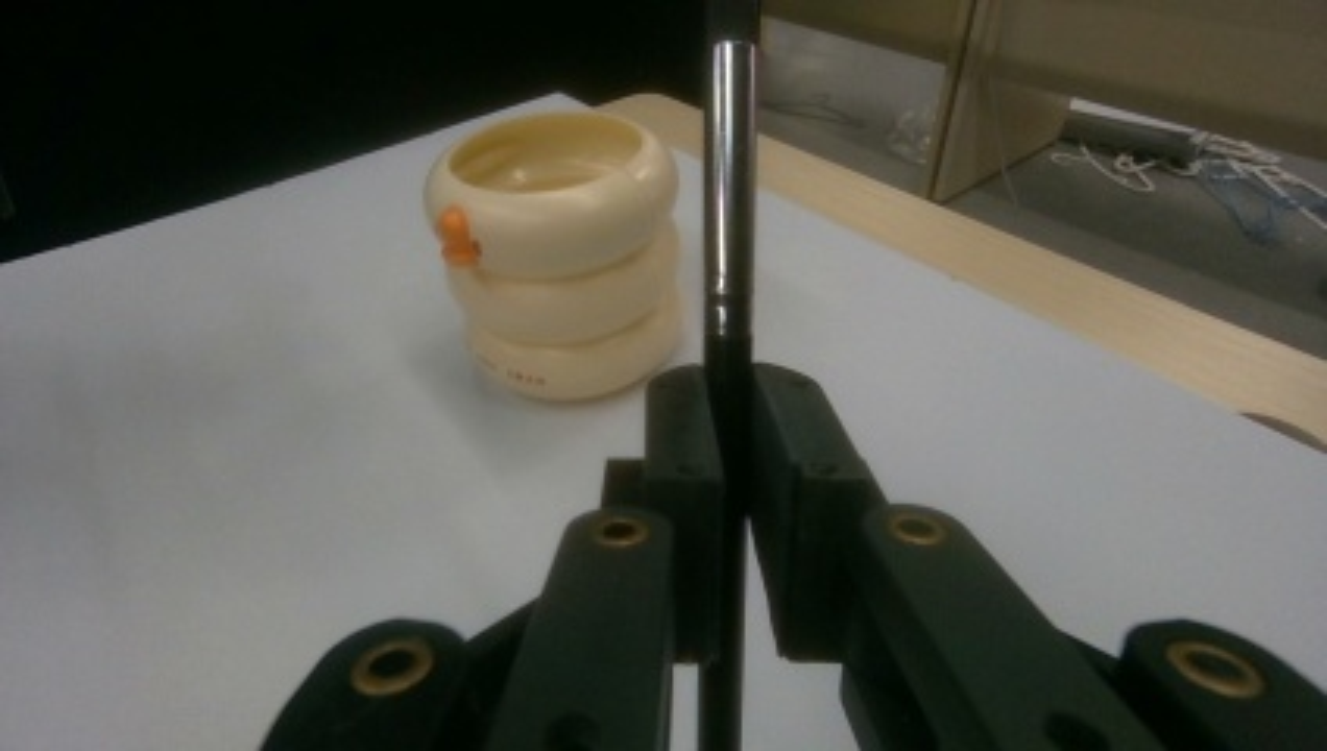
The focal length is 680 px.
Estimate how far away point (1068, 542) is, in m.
0.242
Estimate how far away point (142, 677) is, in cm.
22.3
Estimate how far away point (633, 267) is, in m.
0.271
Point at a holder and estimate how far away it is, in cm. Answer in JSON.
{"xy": [558, 267], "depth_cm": 25.3}
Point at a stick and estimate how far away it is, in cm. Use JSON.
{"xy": [724, 189], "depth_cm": 9.0}
